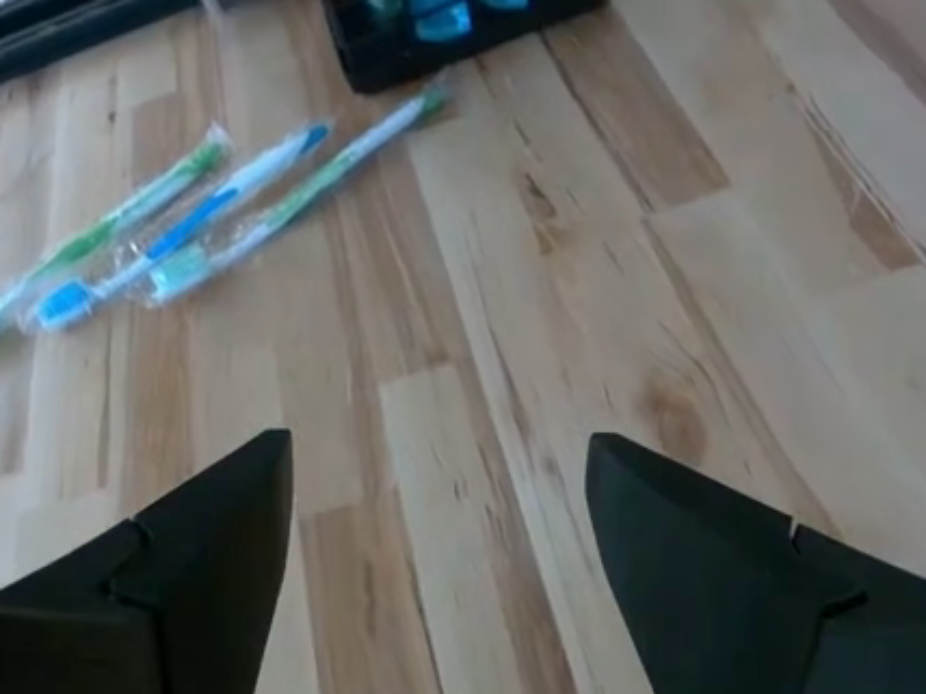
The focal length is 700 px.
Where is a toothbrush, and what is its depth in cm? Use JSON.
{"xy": [70, 303], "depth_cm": 36.6}
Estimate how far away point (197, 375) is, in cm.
33.7
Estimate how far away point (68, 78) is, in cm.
49.6
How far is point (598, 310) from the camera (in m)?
0.296
